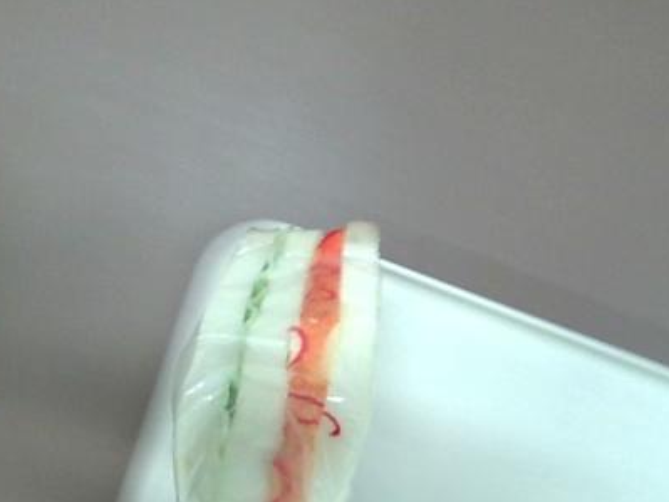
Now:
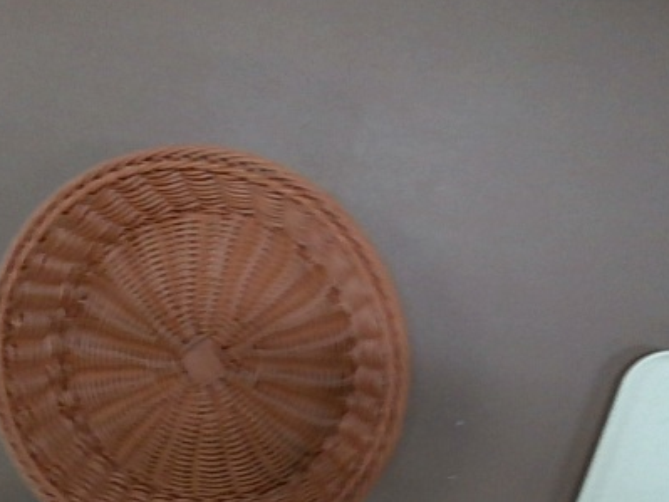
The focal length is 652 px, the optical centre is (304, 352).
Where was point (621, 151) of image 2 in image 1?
out of view
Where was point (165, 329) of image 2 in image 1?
out of view
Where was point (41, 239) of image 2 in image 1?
out of view
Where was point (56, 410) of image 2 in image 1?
out of view
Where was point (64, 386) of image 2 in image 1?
out of view
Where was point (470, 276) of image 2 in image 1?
out of view
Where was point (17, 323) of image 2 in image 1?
out of view
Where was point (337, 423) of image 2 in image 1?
out of view
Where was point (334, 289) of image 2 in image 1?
out of view
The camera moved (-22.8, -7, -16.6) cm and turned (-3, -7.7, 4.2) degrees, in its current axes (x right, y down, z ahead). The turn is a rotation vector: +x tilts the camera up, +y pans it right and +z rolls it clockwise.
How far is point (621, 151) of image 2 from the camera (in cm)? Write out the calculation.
Same point in image 1: out of view, so can't triangulate
Depth by eye ≈ 44.8 cm
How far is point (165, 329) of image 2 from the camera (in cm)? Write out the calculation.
Same point in image 1: out of view, so can't triangulate
Depth by eye ≈ 48.3 cm
